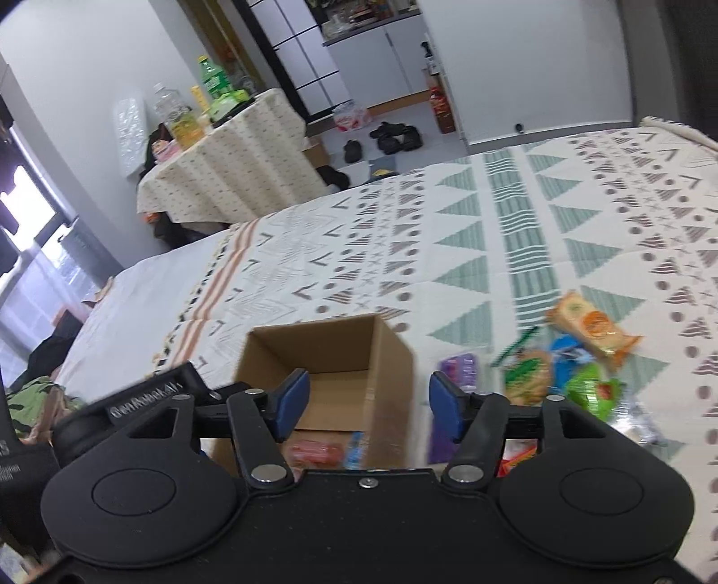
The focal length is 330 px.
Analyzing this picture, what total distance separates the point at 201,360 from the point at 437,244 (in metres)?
0.429

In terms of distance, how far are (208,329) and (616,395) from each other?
61.1 cm

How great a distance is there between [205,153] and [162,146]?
435 mm

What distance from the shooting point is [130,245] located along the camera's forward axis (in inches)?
55.02

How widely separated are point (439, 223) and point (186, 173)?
2.317ft

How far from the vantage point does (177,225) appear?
1268mm

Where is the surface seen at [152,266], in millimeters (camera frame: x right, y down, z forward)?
(-718, -96, 945)

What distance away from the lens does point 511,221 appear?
440 millimetres

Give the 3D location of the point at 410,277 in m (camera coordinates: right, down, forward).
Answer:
(0.056, -0.023, 0.442)

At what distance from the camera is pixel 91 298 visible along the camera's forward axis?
6.378 feet

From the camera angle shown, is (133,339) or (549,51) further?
(549,51)

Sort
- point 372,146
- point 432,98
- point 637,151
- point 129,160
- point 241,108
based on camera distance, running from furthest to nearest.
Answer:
1. point 372,146
2. point 432,98
3. point 129,160
4. point 241,108
5. point 637,151

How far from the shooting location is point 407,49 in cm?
202.3

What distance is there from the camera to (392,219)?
0.569 metres

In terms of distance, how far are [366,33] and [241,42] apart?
1.378 m

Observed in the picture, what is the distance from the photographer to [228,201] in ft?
2.809

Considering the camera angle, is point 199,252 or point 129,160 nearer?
point 199,252

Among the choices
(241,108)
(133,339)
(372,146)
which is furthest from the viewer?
(372,146)

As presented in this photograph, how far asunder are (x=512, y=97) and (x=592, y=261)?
4.347 feet

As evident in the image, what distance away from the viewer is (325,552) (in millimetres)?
38

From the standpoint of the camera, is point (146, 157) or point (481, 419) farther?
point (146, 157)

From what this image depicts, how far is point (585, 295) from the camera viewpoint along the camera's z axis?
0.313m

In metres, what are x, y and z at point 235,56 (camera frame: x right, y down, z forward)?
(-1.270, -2.293, 2.423)
